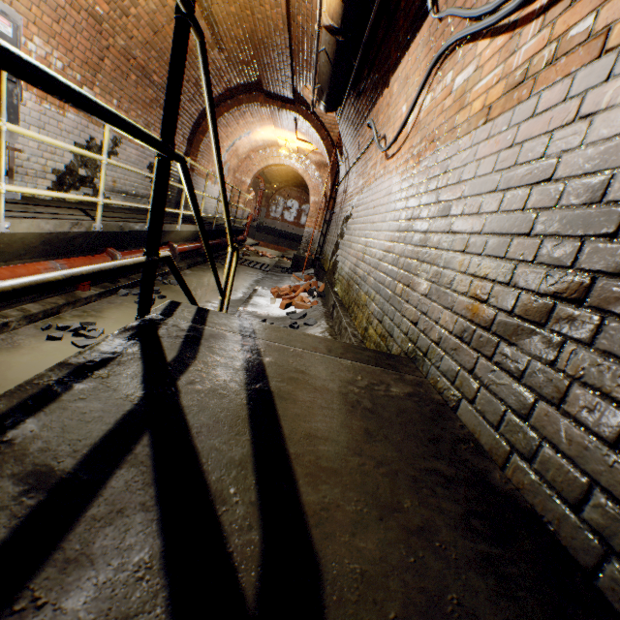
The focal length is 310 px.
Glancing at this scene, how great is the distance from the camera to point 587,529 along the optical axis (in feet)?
2.31

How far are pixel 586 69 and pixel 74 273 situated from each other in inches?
67.6

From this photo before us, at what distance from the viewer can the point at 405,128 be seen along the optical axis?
10.1 ft

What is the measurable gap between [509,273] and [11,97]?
514cm

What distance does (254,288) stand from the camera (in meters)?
7.04

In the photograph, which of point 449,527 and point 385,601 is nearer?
point 385,601

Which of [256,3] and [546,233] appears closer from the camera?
[546,233]

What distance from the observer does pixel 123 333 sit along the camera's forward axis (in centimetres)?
120

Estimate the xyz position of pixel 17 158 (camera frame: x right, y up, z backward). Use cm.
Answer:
(-379, 197, -402)

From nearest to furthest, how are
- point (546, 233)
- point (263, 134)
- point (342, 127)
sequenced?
point (546, 233) → point (342, 127) → point (263, 134)

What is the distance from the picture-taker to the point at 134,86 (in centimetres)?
575

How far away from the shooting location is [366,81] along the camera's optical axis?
4645 mm

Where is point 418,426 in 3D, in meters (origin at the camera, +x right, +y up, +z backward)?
(0.39, -0.42, -1.11)

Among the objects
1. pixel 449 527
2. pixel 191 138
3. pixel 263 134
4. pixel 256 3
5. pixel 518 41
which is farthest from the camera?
pixel 263 134

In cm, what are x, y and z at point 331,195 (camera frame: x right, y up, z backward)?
(67, 352, -951)

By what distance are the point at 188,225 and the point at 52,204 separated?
269cm

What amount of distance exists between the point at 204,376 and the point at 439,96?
2.56 meters

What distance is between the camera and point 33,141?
4.17 m

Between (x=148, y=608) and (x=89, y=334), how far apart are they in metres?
3.25

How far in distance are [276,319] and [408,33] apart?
3.56 meters

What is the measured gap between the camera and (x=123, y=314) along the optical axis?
3809 mm

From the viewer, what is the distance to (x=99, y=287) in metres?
4.12

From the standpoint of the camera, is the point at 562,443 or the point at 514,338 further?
the point at 514,338
